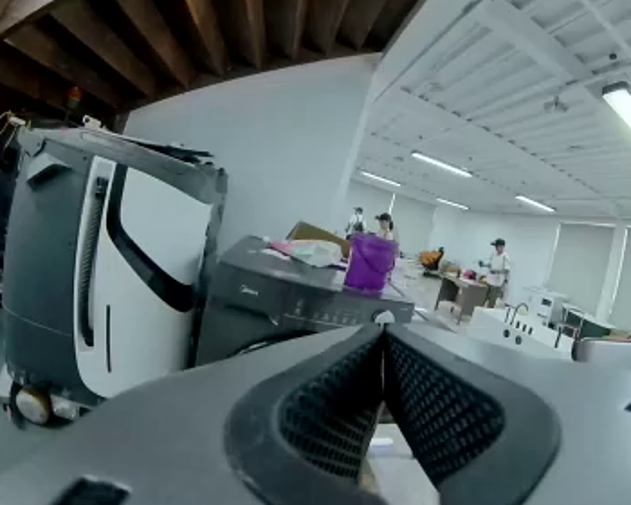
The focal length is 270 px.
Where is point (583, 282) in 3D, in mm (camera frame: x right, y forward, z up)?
(5117, 3871, -907)

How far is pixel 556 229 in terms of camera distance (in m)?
4.33

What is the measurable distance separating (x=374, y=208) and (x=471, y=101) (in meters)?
3.42

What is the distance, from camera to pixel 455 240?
579.2 centimetres

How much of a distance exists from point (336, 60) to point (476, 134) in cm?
206.5

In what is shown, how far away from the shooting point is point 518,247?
16.493 ft

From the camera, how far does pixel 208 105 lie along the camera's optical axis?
5.876 ft

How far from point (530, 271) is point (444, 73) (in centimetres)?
495.7

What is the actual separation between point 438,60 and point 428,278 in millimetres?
4157

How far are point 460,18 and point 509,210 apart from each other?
524.3 centimetres

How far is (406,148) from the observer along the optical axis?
13.073ft

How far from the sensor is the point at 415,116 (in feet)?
9.37

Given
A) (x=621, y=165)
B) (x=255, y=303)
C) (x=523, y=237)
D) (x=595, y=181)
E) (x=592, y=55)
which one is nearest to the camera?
(x=255, y=303)

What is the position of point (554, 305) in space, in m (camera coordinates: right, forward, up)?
(4.588, 4.216, -1.328)

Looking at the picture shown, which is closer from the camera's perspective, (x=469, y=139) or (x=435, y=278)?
(x=469, y=139)

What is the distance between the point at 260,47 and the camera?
152.3cm

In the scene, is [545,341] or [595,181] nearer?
[545,341]

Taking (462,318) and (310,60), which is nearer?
(310,60)

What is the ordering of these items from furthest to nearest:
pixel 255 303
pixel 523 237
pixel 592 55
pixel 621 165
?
pixel 523 237, pixel 621 165, pixel 592 55, pixel 255 303

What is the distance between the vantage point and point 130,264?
0.80m

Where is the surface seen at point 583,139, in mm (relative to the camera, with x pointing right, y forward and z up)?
(2775, 1818, 1053)

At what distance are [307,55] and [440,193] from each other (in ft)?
14.92

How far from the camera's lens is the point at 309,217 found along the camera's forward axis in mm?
2085
